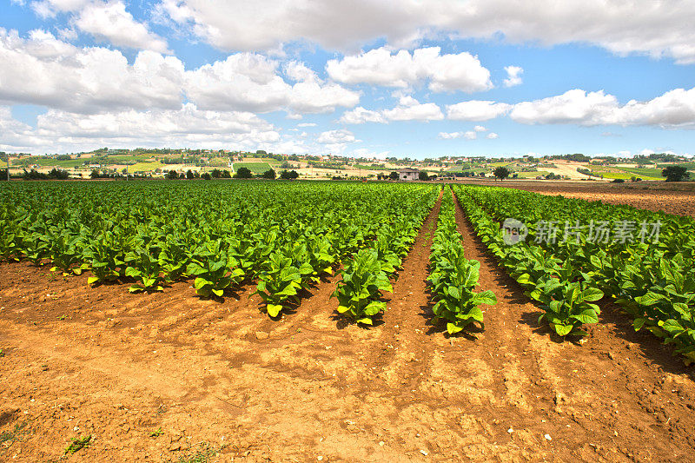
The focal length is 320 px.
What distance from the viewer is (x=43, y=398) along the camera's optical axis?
12.4ft

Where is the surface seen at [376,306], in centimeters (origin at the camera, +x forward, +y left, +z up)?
(585, -53, -137)

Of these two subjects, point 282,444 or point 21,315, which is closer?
point 282,444

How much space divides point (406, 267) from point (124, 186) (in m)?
46.5

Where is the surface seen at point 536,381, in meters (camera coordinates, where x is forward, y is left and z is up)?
(4.44, -2.63, -2.09)

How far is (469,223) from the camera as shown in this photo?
21.5 metres

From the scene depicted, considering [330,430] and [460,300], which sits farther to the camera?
[460,300]

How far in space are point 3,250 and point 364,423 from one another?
12002 millimetres

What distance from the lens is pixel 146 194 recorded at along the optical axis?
28500mm

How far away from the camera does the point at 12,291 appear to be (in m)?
7.39

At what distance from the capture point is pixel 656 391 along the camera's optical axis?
4.12 meters

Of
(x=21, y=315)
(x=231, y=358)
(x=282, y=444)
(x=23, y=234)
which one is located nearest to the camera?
(x=282, y=444)

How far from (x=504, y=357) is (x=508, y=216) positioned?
13.8m

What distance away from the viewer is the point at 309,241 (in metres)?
8.44

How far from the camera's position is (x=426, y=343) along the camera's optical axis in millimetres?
5500

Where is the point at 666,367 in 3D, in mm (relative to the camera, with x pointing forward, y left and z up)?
(4555, -4556, -1946)

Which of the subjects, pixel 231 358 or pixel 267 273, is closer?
pixel 231 358

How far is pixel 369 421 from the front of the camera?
3721mm

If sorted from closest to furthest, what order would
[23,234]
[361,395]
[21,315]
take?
[361,395]
[21,315]
[23,234]

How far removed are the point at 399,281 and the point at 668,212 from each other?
30059 millimetres

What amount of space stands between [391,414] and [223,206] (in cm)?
1765

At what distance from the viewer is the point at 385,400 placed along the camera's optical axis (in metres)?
4.09

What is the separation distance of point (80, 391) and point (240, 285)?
13.4ft
